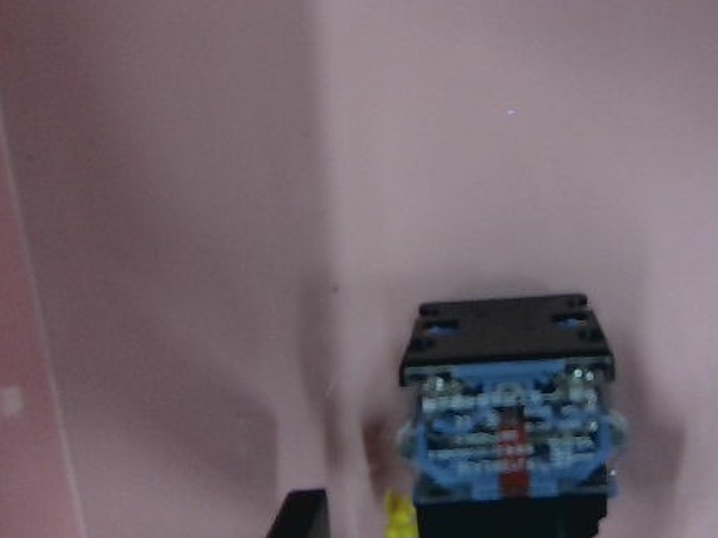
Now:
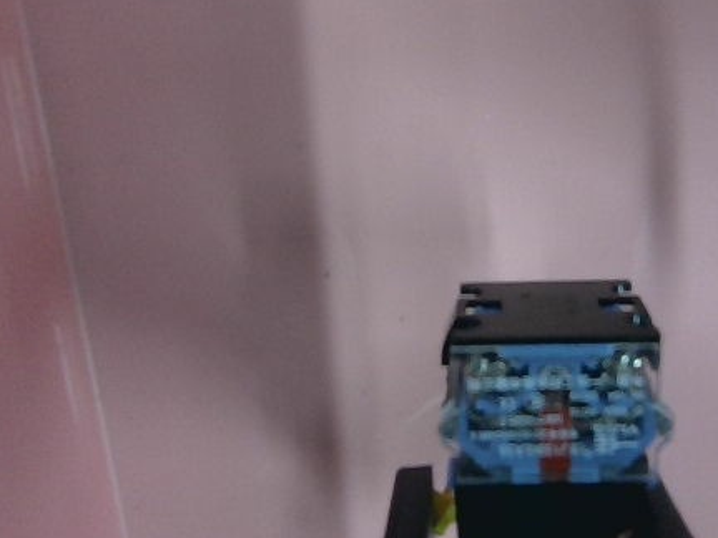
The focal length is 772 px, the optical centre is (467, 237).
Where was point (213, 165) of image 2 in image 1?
[177, 164]
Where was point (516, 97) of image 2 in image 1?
[563, 86]
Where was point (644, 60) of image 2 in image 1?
out of view
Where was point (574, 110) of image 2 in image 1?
[636, 105]
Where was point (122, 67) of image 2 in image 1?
[61, 37]
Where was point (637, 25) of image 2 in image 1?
out of view
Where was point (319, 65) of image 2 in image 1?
[313, 40]
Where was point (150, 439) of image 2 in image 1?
[101, 495]
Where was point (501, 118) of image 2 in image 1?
[543, 113]
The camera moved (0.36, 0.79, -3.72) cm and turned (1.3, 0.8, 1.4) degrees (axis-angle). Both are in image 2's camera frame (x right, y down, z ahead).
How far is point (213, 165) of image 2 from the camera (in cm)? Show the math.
In image 1: (177, 164)
Lens distortion: small
Without the rotation = (177, 164) rotated by (-1.3, -0.8, -1.4) degrees = (164, 189)
Shift in x = 164 - 213 = -49 px
Pixels from centre = 164 - 467 = -303 px
Depth = (focal length * move right - pixels from centre * move ahead) / shift = (772 * 0.36 - (-303) * (-3.72)) / (-49) = (277.92 - 1127.16) / (-49) = -849.24 / (-49) = 17.3 cm
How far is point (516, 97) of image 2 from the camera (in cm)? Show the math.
In image 1: (563, 86)
Lens distortion: small
Without the rotation = (563, 86) rotated by (-1.3, -0.8, -1.4) degrees = (548, 102)
Shift in x = 548 - 516 = 32 px
Pixels from centre = 548 - 467 = 81 px
Depth = (focal length * move right - pixels from centre * move ahead) / shift = (772 * 0.36 - 81 * (-3.72)) / 32 = (277.92 - (-301.32)) / 32 = 579.24 / 32 = 18.1 cm
